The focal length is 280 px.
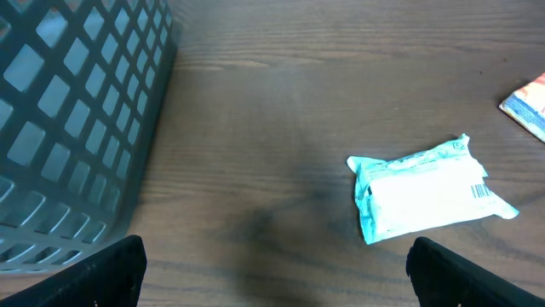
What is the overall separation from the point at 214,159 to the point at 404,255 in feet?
0.676

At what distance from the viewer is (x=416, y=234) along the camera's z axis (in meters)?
0.245

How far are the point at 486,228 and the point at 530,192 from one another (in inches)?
2.31

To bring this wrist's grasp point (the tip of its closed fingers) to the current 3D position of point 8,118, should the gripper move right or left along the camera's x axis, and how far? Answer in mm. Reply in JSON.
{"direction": "left", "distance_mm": 135}

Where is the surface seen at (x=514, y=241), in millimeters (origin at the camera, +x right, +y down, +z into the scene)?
(204, 75, 234)

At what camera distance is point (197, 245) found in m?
0.258

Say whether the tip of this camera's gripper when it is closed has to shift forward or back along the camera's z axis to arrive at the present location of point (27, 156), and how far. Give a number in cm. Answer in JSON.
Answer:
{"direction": "forward", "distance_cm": 5.5}

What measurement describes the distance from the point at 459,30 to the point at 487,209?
258 mm

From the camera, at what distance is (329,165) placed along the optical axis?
28.5 centimetres

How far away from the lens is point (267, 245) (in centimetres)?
25.2

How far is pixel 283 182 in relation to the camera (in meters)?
0.280

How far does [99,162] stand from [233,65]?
0.716ft

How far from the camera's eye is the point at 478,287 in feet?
0.211

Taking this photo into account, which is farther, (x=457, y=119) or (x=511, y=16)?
(x=511, y=16)

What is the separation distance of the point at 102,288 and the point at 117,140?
0.194 meters

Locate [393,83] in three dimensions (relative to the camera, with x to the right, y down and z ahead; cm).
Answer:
(14.2, -8.5, 33.0)

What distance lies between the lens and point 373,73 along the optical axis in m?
0.341

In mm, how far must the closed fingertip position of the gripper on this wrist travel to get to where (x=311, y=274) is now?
161

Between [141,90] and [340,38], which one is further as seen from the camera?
[340,38]

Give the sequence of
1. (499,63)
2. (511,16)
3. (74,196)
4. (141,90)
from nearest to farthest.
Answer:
(74,196) < (141,90) < (499,63) < (511,16)

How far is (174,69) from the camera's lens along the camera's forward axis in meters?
0.379

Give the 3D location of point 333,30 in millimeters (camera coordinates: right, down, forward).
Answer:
(82, -174, 389)

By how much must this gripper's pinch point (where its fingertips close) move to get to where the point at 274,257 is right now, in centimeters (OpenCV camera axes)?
(0.0, 5.9, 15.1)

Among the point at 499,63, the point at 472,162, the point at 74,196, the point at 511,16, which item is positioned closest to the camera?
the point at 74,196

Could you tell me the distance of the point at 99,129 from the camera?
0.212m

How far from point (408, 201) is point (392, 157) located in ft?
0.195
